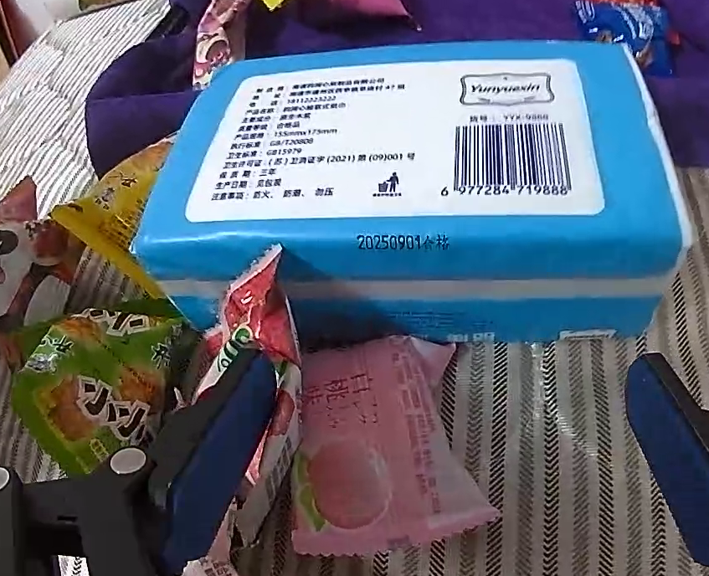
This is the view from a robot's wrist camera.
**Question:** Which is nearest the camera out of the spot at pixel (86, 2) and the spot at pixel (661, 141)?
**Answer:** the spot at pixel (661, 141)

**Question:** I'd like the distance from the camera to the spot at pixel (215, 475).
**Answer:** approximately 88 mm

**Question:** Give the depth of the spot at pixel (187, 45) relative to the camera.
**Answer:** approximately 279 mm

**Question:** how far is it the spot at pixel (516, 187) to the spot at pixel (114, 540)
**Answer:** approximately 114 mm

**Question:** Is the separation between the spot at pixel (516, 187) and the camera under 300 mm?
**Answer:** yes

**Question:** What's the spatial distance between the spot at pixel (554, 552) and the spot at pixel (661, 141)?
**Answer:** approximately 122 mm

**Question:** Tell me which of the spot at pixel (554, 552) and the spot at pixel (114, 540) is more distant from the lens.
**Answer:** the spot at pixel (554, 552)

